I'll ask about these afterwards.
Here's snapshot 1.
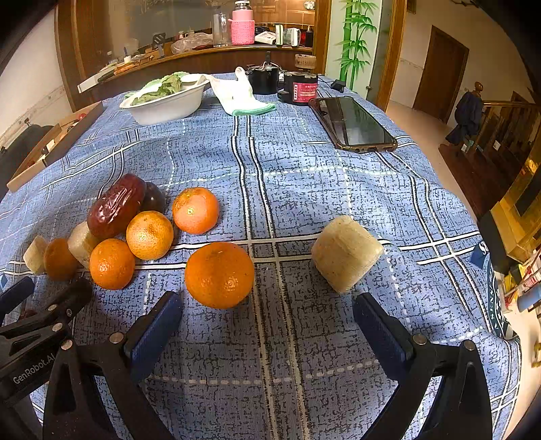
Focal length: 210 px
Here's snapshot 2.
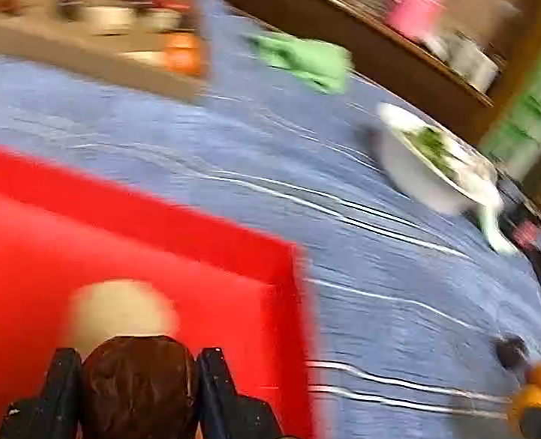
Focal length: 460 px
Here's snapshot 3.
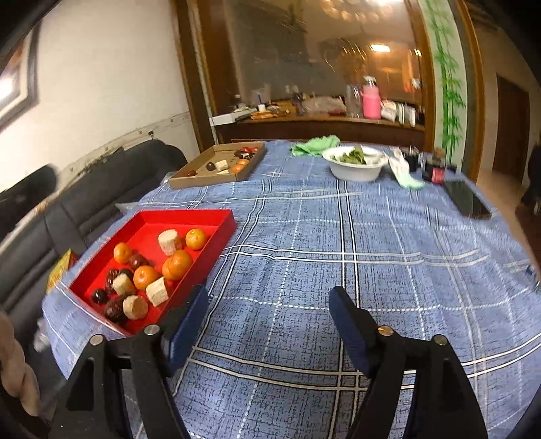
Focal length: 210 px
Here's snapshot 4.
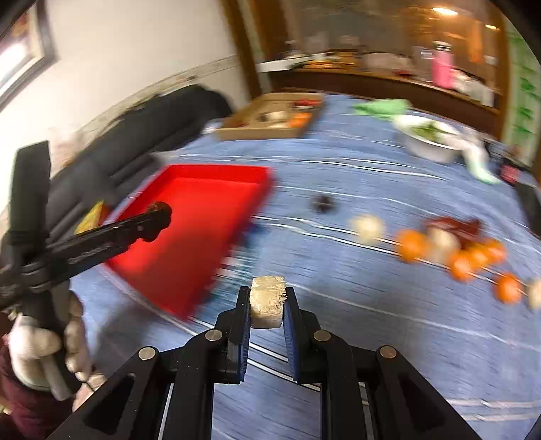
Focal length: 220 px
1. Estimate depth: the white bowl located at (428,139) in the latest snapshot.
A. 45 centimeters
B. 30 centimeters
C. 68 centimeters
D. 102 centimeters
B. 30 centimeters
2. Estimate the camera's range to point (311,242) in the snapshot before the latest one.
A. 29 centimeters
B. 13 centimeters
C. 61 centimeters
A. 29 centimeters
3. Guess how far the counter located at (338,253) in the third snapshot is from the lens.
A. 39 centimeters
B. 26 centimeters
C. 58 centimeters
B. 26 centimeters
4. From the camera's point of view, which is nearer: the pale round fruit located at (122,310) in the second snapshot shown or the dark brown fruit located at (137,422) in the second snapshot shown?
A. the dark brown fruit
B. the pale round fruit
A. the dark brown fruit
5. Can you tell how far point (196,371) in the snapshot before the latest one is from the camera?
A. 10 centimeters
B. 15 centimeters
B. 15 centimeters
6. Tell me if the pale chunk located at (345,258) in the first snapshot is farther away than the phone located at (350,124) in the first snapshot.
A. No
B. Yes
A. No
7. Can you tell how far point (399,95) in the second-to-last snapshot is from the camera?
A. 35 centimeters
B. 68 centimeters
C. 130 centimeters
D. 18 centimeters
B. 68 centimeters
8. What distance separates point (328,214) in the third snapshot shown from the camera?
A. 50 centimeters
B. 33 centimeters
B. 33 centimeters
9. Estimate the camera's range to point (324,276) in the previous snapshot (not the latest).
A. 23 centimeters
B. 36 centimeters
A. 23 centimeters
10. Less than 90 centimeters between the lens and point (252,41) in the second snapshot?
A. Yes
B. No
A. Yes
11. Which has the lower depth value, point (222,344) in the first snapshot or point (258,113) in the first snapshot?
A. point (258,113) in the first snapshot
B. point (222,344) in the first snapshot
B. point (222,344) in the first snapshot
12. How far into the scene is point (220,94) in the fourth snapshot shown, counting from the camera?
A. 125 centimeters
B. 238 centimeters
A. 125 centimeters
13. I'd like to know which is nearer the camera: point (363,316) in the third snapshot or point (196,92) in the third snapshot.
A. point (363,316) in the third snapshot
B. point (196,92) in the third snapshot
A. point (363,316) in the third snapshot
